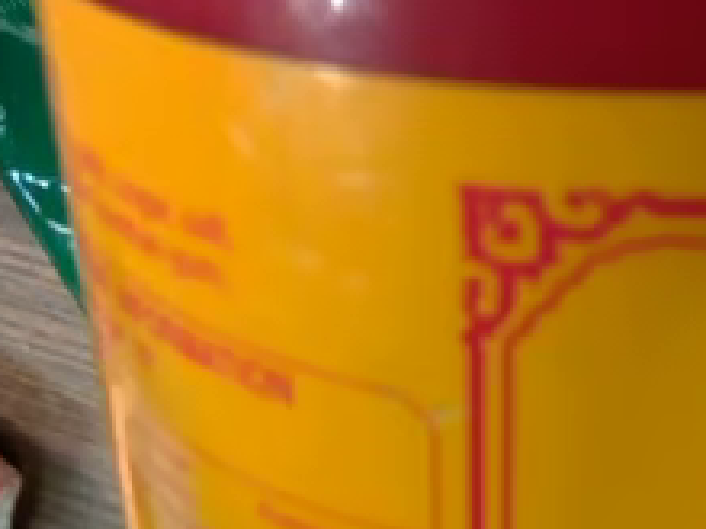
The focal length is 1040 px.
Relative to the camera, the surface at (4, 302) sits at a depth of 15.4 cm.
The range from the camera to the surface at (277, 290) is 5.0 cm.
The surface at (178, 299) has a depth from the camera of 5.5 cm.
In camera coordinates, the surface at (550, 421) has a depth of 4.7 cm.
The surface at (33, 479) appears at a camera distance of 18.0 cm.
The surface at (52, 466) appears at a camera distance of 17.5 cm.
